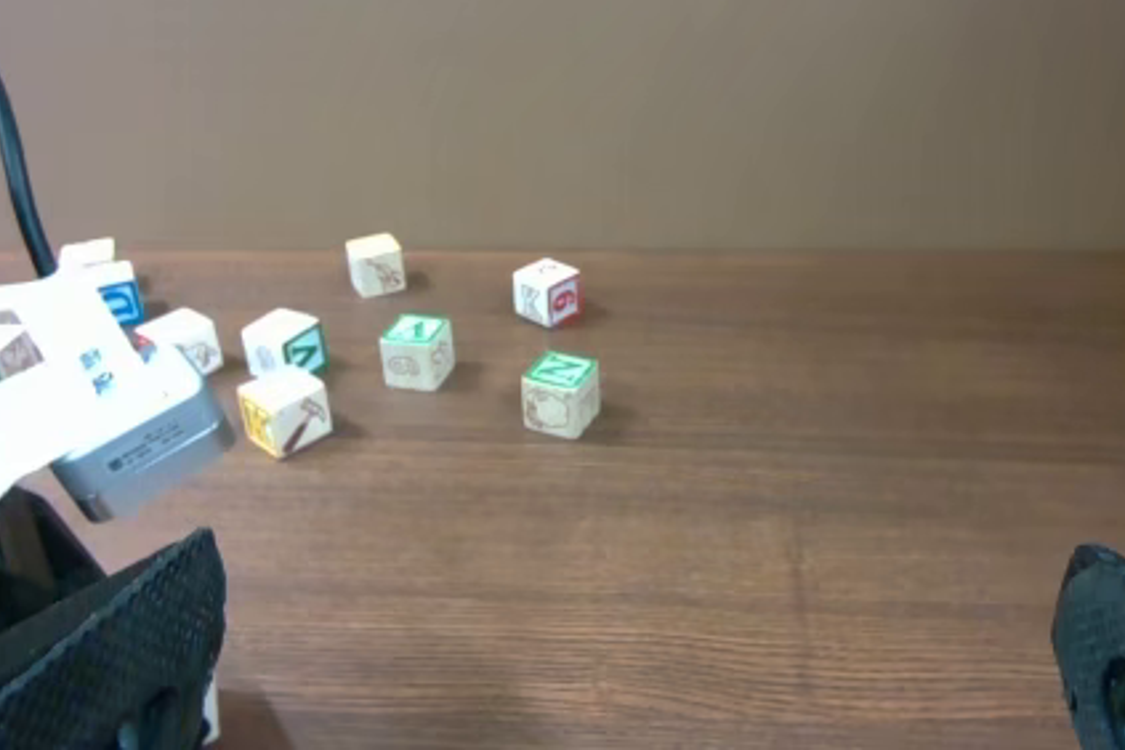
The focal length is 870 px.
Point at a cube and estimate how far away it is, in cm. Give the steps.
Position in the image: (562, 378)
Edge pixels: (561, 355), (561, 434)
Apparent size = 434 - 355 = 79 px
True size ≈ 3.9 cm
Depth = focal length · true size / apparent size = 870 · 3.9 / 79 = 42.9 cm
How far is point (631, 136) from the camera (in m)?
0.610
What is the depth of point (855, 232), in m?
0.641
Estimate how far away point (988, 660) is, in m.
0.309
